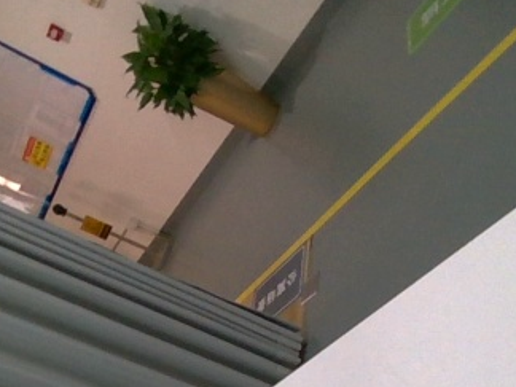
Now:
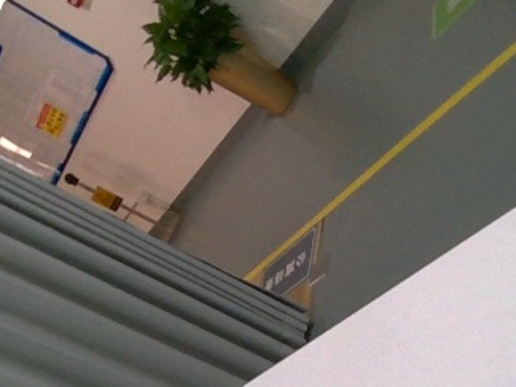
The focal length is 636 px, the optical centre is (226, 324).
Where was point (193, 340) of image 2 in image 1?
[187, 365]
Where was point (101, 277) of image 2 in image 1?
[91, 308]
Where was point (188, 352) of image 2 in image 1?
[183, 378]
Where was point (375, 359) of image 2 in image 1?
[364, 383]
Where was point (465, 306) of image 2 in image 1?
[451, 326]
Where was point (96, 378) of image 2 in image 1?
out of view
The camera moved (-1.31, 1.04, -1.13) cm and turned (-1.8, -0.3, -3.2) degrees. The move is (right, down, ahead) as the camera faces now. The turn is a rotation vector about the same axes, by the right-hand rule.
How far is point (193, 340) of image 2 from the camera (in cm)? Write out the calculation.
Match in image 1: (187, 365)
Lens distortion: small
With the camera's turn undone = (187, 365) rotated by (1.8, 0.3, 3.2) degrees = (189, 343)
Shift in x = 189 - 193 = -4 px, too small to triangulate
Depth ≈ 205.9 cm
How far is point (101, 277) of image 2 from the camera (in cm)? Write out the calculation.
Match in image 1: (91, 308)
Lens distortion: small
With the camera's turn undone = (91, 308) rotated by (1.8, 0.3, 3.2) degrees = (96, 281)
Shift in x = 96 - 101 = -5 px, too small to triangulate
Depth ≈ 202.0 cm
